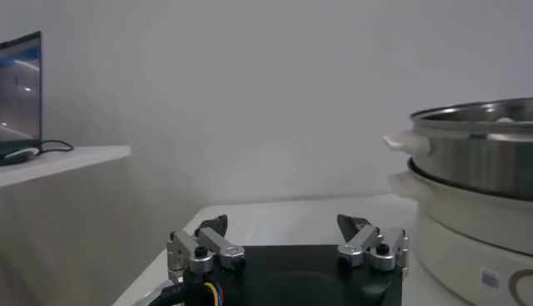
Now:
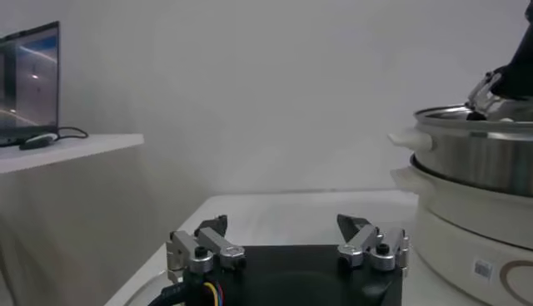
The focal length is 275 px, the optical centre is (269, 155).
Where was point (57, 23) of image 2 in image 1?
[38, 34]
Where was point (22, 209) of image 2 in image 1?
[9, 227]
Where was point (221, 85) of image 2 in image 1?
[211, 92]
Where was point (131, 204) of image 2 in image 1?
[122, 217]
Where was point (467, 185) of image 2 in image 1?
[469, 189]
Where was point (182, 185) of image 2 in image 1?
[175, 196]
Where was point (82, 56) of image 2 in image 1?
[68, 67]
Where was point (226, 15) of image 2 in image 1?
[214, 21]
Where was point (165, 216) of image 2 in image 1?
[157, 229]
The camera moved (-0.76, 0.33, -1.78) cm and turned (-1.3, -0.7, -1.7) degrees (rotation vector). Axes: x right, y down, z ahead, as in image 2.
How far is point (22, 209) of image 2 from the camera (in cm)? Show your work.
In image 1: (9, 227)
Lens distortion: small
Without the rotation = (9, 227) rotated by (1.3, 0.7, 1.7) degrees = (15, 212)
Disparity in x = 15 − 22 = -7 px, too small to triangulate
Estimated depth ≈ 88.9 cm
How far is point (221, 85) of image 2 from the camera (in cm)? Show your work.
In image 1: (211, 92)
Lens distortion: small
Without the rotation = (211, 92) rotated by (1.3, 0.7, 1.7) degrees = (216, 84)
Disparity in x = 216 − 221 = -5 px, too small to triangulate
Estimated depth ≈ 70.2 cm
